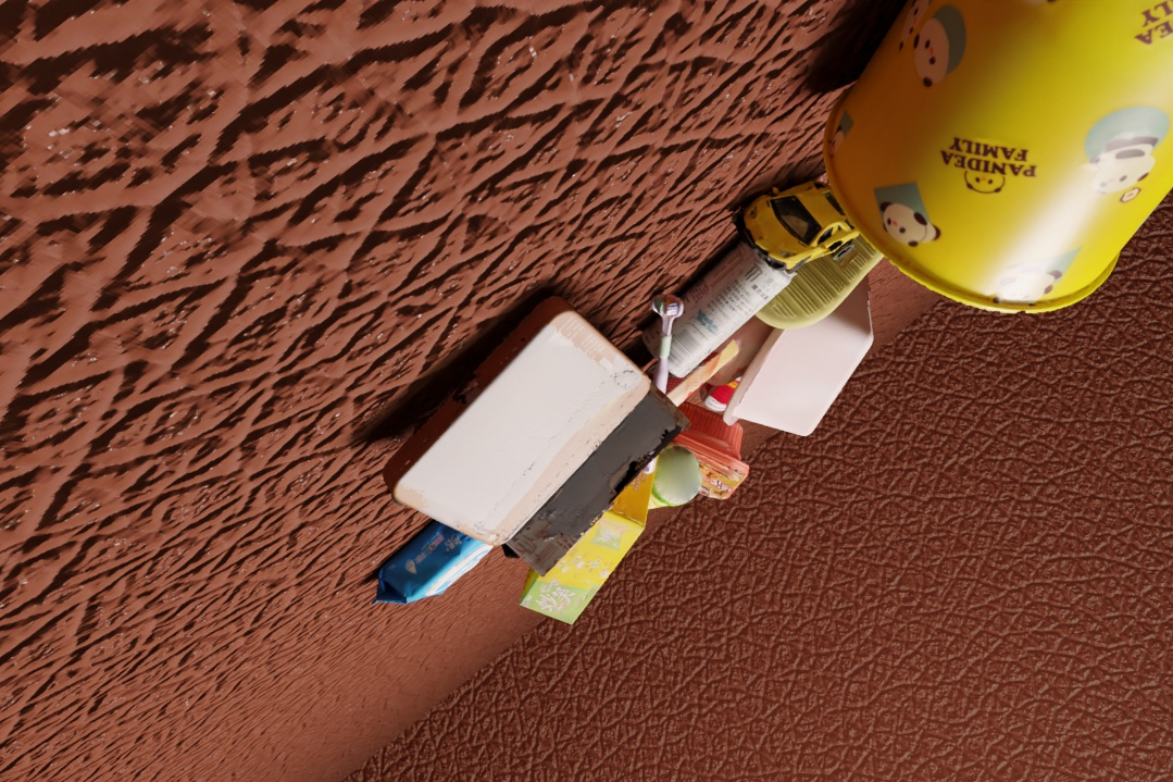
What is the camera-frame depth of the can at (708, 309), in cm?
91.3
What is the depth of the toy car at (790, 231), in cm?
84.3
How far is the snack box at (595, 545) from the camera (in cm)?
111.9
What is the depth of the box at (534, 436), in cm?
77.6
